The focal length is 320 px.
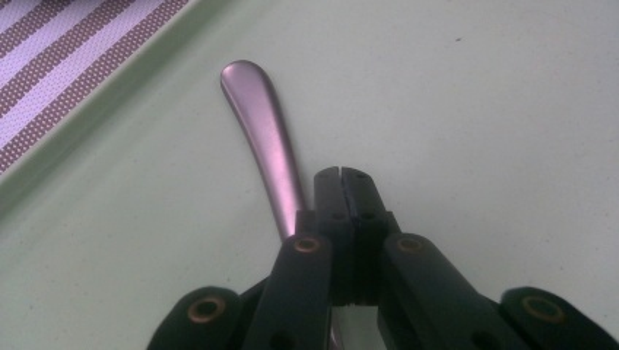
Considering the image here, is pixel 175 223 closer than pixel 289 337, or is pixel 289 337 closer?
pixel 289 337

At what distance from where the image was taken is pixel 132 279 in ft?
0.356

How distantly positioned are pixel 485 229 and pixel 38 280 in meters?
0.157

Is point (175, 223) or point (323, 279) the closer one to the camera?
point (323, 279)

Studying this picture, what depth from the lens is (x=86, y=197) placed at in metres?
0.115

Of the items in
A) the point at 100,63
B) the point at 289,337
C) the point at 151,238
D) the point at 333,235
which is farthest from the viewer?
the point at 100,63

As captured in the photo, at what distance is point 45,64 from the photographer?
0.438 ft

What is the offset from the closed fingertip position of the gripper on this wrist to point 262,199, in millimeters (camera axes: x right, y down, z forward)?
(-27, 1, 2)

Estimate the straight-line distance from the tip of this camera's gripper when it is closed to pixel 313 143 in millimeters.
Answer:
23

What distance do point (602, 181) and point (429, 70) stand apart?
7.7 centimetres

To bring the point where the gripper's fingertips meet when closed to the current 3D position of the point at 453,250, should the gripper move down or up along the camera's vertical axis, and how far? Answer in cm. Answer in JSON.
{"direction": "down", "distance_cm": 1.9}

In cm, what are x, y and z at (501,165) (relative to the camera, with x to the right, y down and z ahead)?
(7.3, -0.4, 12.0)

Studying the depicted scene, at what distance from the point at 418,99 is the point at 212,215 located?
0.091m

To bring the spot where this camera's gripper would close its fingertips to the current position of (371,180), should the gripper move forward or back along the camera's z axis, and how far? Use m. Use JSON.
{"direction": "back", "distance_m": 0.022}

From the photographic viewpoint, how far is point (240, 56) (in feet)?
0.431

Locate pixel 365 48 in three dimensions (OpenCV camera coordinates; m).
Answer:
(0.024, -0.053, 0.133)

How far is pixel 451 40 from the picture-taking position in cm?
13.5

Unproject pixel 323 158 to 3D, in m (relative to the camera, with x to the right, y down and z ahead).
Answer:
(0.005, -0.006, 0.120)

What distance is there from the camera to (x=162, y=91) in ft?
0.414

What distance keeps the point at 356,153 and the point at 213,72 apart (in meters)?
0.067

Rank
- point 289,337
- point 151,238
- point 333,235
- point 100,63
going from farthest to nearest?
point 100,63 > point 151,238 > point 333,235 > point 289,337

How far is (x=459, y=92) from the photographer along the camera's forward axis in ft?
0.420

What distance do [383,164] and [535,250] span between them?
2.42 inches

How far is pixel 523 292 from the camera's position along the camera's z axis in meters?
0.058

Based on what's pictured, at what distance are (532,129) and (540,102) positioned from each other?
13 mm

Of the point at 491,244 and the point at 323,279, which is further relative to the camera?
the point at 491,244

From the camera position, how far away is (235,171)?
11.9cm
